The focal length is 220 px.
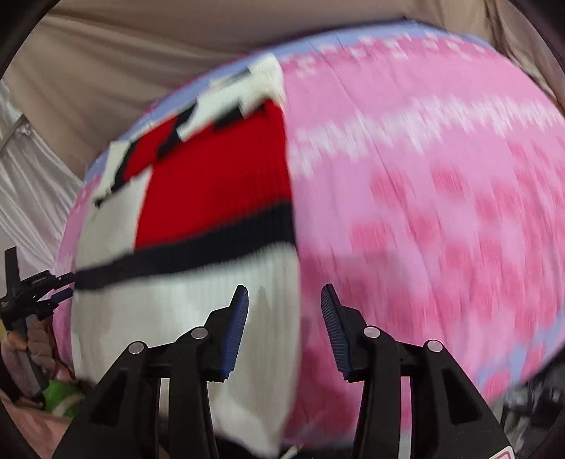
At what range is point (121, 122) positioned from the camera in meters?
0.564

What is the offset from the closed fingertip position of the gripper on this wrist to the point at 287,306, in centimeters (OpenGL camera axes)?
(0.1, -1.2, -1.8)

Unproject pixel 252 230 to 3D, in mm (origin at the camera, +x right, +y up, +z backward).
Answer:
(-28, 6, -188)

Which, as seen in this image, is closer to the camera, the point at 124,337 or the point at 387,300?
the point at 387,300

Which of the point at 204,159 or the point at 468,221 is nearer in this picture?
the point at 468,221

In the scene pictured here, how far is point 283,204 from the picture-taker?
187 mm

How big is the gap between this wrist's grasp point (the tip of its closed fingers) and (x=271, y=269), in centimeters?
3.9

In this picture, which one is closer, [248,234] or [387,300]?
[387,300]

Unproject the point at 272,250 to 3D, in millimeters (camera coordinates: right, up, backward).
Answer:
(-10, -10, -172)

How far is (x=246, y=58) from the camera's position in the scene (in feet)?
1.485

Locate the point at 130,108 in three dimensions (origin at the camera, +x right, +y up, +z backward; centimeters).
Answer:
(-55.8, 46.3, -53.8)

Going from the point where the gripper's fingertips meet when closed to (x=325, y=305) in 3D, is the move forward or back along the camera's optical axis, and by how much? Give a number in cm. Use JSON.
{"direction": "back", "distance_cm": 2.2}

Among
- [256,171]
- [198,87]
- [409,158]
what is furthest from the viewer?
[198,87]

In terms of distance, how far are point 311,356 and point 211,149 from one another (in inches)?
10.61

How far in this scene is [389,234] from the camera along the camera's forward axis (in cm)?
15.6

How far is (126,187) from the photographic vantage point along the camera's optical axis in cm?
33.4

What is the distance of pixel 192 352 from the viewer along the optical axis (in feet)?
0.212

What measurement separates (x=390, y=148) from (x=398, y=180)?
0.041 m

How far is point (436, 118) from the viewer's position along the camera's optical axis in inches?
7.12

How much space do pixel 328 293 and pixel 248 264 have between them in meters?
0.087

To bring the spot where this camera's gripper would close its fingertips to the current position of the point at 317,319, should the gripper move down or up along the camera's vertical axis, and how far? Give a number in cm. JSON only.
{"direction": "down", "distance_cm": 2.3}

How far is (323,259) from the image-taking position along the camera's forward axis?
16.7 cm

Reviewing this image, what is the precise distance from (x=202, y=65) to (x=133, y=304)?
0.692m

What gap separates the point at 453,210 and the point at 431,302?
0.081 metres

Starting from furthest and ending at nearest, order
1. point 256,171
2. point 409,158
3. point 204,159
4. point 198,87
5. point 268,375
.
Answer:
point 198,87, point 204,159, point 256,171, point 409,158, point 268,375

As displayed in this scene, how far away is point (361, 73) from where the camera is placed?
10.11 inches

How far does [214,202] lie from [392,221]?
0.574 ft
